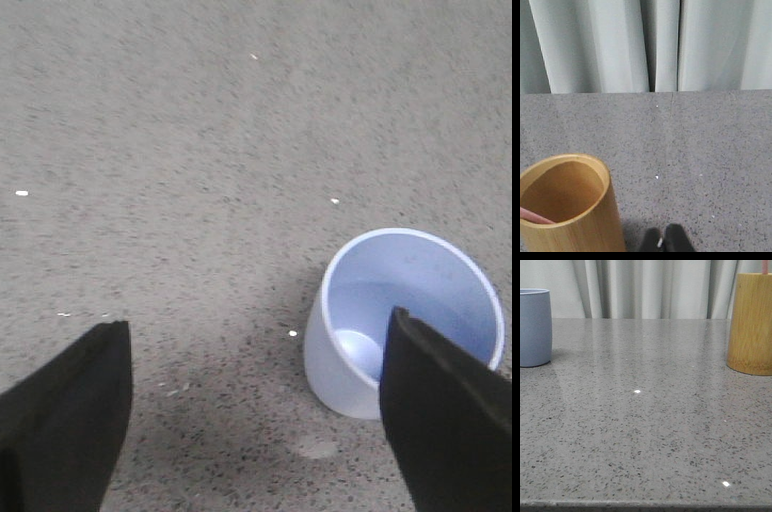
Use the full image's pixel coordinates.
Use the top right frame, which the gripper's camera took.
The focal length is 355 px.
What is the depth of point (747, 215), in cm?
41.1
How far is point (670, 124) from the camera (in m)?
0.567
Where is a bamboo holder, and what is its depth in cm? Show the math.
Location: (571, 233)
Opposite edges: (527, 248), (619, 222)
Apparent span = √((619 − 527)² + (248 − 222)²) = 96 px
Actual span ≈ 7.3 cm
Depth = focal length × actual span ÷ apparent span = 355 × 7.3 ÷ 96 = 27.0 cm
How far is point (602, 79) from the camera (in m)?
0.675
